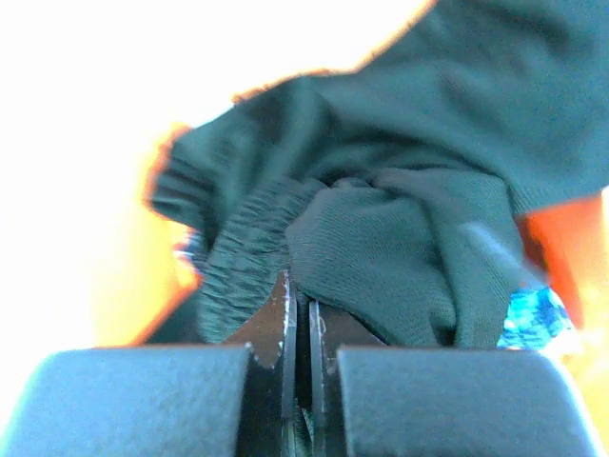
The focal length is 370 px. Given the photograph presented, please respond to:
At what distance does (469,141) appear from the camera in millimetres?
176

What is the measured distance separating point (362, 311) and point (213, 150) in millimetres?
240

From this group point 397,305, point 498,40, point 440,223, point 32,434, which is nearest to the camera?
point 32,434

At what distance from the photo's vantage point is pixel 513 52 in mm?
182

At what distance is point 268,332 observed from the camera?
3.42 inches

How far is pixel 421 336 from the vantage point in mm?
107

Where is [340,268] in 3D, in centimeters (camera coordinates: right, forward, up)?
(0.9, 10.9, -1.0)

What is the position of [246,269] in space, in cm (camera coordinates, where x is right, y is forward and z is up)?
(-2.8, 17.1, -1.7)

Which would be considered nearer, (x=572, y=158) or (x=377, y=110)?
(x=572, y=158)

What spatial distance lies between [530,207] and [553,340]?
7.8 cm

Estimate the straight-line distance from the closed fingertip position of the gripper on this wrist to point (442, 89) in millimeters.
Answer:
128

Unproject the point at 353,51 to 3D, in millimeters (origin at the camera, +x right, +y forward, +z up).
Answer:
(36, 300, 146)

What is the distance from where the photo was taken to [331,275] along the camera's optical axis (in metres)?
0.11

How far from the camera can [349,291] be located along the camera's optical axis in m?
0.10

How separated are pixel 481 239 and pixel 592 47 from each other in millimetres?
100

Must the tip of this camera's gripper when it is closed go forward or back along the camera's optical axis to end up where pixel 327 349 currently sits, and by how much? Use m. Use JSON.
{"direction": "back", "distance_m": 0.073}

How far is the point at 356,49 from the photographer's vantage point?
299 millimetres

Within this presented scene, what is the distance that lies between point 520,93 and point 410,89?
0.181 feet

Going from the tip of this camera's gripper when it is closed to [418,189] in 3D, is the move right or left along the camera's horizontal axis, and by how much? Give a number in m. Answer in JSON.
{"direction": "right", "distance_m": 0.046}

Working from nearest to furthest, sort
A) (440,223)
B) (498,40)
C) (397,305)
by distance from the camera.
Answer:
(397,305), (440,223), (498,40)

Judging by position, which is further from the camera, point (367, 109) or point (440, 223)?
point (367, 109)

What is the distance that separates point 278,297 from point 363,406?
7.7cm

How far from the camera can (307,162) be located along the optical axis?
244 millimetres

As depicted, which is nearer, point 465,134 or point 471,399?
point 471,399

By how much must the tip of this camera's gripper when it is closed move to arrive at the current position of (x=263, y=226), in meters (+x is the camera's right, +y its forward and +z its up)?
(-0.020, 0.030, 0.022)

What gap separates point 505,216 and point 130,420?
0.16 metres

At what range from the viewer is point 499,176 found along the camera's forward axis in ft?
0.54
